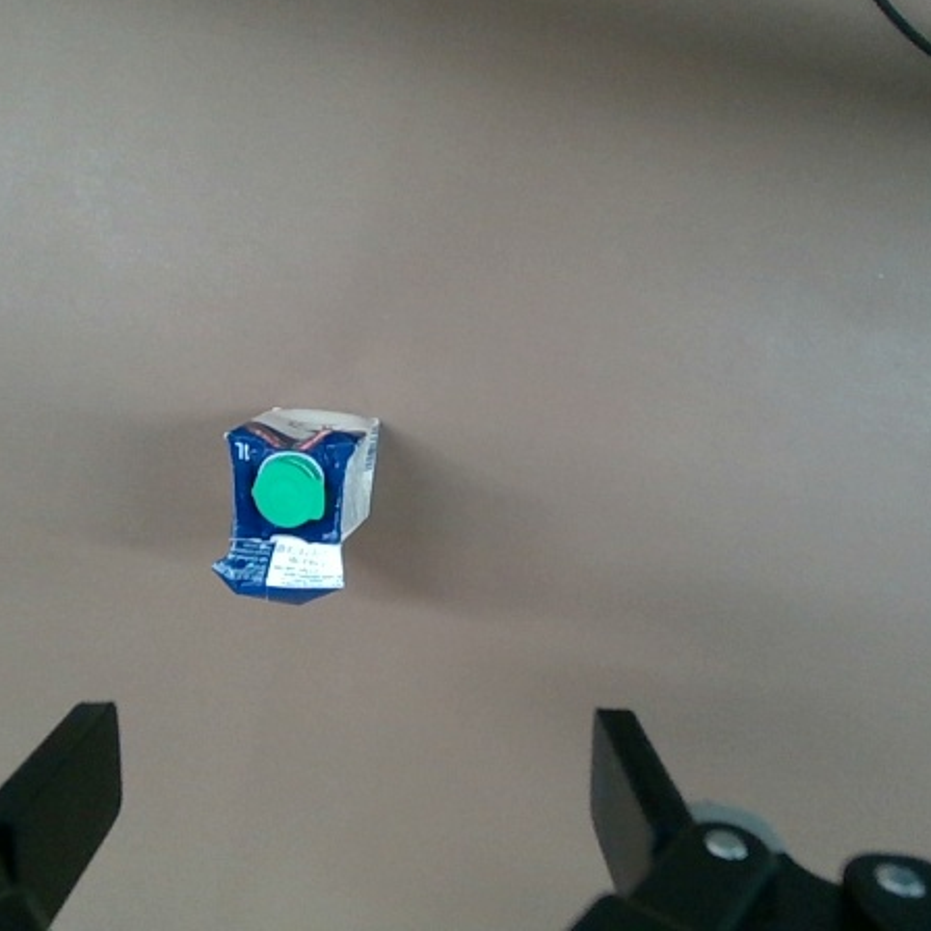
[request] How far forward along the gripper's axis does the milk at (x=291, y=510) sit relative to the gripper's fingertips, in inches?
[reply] 7.9 in
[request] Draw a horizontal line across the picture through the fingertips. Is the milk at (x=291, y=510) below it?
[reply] no
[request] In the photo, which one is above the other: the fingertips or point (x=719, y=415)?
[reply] point (x=719, y=415)
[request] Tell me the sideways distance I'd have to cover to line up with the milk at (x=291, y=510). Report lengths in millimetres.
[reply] left by 43 mm
